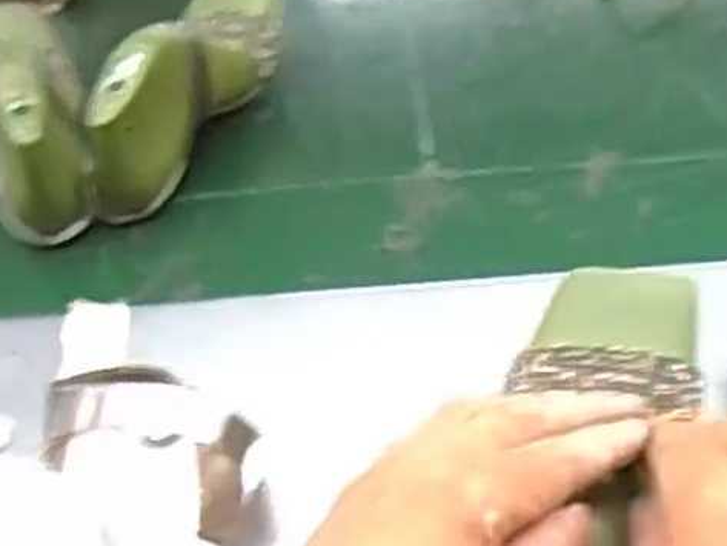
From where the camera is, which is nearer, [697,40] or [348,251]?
[348,251]

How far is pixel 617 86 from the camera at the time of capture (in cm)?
82.6

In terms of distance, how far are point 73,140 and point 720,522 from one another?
0.532 metres

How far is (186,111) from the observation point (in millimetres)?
735

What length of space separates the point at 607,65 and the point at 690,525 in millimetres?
589

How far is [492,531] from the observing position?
0.325 meters

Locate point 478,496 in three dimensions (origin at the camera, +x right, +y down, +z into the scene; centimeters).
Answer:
(3.4, 6.6, 32.4)

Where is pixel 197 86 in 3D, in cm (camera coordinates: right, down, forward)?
(-11.0, -12.3, 74.0)

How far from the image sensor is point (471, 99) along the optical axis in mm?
814

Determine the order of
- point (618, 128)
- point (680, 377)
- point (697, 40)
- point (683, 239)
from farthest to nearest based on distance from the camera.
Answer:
point (697, 40)
point (618, 128)
point (683, 239)
point (680, 377)

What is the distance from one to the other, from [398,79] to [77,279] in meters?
0.285

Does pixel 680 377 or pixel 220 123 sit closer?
pixel 680 377

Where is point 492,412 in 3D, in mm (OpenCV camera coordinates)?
(43, 46, 367)

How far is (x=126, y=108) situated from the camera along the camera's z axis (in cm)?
69.8

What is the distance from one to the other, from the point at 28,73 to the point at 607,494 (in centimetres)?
47.3

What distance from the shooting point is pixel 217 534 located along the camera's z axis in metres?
0.493

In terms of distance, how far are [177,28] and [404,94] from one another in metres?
0.172

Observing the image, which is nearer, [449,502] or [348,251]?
[449,502]

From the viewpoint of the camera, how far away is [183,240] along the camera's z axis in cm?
72.1

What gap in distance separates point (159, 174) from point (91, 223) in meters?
0.055

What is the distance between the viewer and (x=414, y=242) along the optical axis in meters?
0.710

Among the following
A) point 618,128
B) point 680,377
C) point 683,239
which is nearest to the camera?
point 680,377

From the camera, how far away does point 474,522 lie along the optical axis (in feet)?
1.050
